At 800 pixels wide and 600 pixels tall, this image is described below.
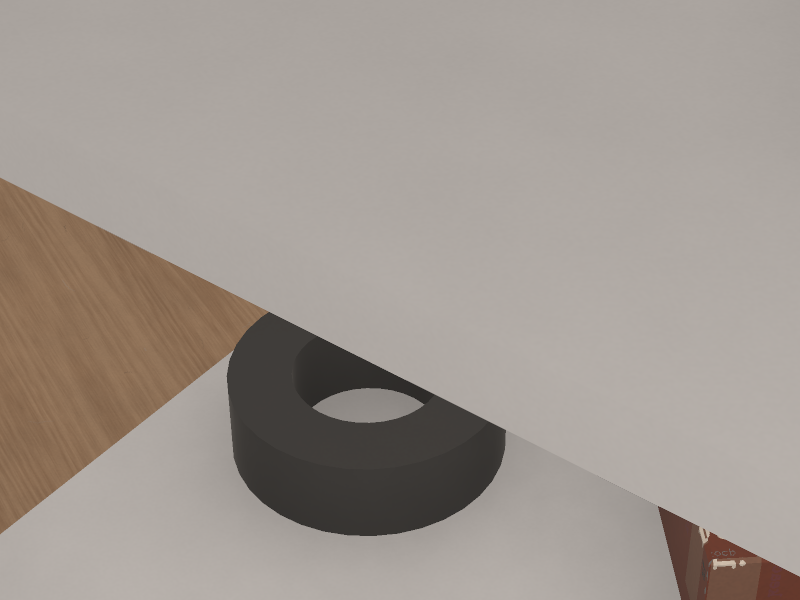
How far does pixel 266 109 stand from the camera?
26.5 centimetres

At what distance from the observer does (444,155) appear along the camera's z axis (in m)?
0.256

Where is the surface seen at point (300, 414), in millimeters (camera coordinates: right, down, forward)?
(-20, 24, 393)

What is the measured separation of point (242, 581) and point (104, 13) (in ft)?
0.460

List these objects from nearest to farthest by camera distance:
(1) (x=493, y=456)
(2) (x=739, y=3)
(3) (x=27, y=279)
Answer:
(2) (x=739, y=3), (1) (x=493, y=456), (3) (x=27, y=279)

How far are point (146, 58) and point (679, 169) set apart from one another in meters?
0.079

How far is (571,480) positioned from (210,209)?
0.177 metres

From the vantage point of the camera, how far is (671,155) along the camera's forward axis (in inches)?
10.05

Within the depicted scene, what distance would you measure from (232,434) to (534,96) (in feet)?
0.523

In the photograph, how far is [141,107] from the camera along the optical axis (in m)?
0.265

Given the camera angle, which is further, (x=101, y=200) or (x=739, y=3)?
(x=739, y=3)

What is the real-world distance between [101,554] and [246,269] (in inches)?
6.16

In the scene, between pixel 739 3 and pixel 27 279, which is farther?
pixel 27 279

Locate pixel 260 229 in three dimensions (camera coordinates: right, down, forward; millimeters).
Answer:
(-18, -9, 243)

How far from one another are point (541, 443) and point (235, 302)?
18.49 inches

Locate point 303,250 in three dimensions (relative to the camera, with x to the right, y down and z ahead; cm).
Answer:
(-1.2, -0.6, 24.0)

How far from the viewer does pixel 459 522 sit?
0.396 m

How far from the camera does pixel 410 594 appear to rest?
0.380m

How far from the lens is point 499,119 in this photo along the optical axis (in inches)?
10.33

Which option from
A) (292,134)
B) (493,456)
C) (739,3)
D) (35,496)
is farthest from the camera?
(35,496)

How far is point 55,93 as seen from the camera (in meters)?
0.268

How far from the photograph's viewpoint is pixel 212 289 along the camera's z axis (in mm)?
699
